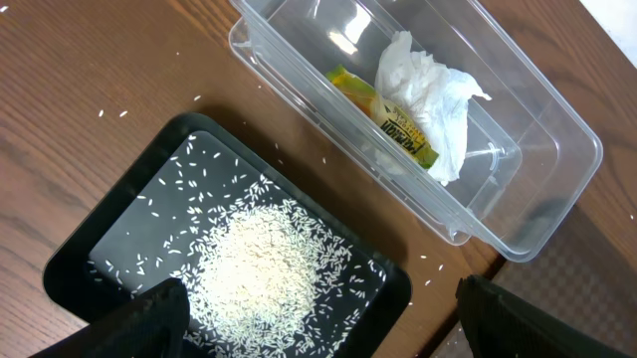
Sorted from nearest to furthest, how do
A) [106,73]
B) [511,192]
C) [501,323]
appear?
[501,323] → [106,73] → [511,192]

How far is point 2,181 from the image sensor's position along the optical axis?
10.82 inches

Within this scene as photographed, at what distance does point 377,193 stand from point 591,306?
319 mm

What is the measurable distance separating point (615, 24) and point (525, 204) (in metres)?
0.285

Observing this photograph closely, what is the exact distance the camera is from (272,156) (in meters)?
0.322

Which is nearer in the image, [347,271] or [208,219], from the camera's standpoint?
[208,219]

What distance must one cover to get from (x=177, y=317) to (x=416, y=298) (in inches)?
12.27

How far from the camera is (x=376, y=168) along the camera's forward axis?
33.8cm

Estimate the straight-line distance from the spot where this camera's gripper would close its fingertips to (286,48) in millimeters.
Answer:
179

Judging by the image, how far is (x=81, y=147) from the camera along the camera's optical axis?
287 millimetres

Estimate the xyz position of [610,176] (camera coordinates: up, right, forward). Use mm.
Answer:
(4, 371, 409)

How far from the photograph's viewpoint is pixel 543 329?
2.47 inches

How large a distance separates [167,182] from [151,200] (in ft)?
0.070

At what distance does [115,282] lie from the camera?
0.952 ft

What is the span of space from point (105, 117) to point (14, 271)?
153 mm

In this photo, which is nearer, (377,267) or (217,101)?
(217,101)

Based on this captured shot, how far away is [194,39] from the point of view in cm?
30.7

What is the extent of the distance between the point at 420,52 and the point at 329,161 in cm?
13.9

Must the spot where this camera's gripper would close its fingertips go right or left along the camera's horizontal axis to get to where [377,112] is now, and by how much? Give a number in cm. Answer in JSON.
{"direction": "right", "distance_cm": 5.4}

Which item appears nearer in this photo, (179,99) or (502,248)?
(502,248)

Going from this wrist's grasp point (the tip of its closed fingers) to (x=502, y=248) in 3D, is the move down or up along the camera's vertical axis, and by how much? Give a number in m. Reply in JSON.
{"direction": "down", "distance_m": 0.022}

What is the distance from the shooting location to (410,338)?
0.352 metres

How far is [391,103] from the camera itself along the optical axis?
1.006 feet

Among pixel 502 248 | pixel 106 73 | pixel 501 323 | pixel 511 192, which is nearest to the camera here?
pixel 501 323

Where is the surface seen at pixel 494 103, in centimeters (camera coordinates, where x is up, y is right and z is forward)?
(7.6, 17.4, 32.2)

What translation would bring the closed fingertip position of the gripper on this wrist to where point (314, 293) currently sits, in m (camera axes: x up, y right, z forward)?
(-0.082, -0.006, 0.231)

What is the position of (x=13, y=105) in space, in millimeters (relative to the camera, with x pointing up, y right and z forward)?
(64, -265, 276)
